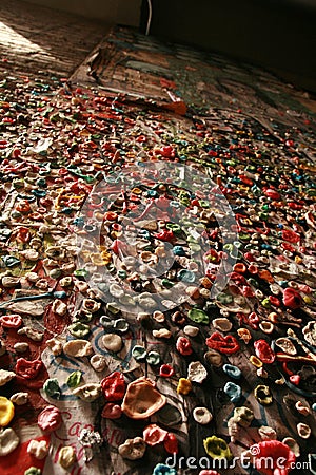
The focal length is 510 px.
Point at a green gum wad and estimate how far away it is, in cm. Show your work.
Position in the image: (217, 448)
Edges: (203, 440), (231, 456)
Apparent span = sqrt((231 - 203)^2 + (456 - 440)^2) = 32 px
Real span ≈ 2.8 cm
Depth = focal length * real span / apparent span = 510 * 2.8 / 32 = 44.6 cm
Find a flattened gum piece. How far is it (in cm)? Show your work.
Position in the image: (142, 399)
Edges: (125, 414), (155, 387)
Apparent span = sqrt((155 - 125)^2 + (414 - 387)^2) = 40 px
Real span ≈ 3.7 cm
Depth = focal length * real span / apparent span = 510 * 3.7 / 40 = 47.2 cm
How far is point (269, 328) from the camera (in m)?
0.586
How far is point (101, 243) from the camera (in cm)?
64.6
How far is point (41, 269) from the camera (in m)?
0.583
